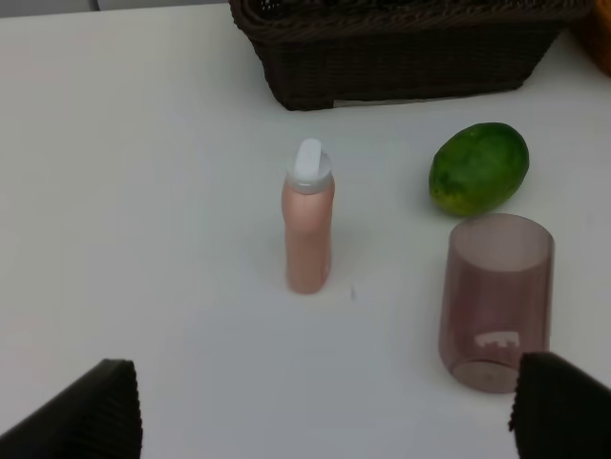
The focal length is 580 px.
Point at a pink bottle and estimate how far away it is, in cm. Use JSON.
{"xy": [307, 225], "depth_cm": 34.7}
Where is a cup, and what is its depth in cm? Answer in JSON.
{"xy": [495, 301], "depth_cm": 33.6}
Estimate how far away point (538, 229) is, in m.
0.361
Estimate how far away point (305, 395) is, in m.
0.365
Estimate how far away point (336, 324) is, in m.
0.396
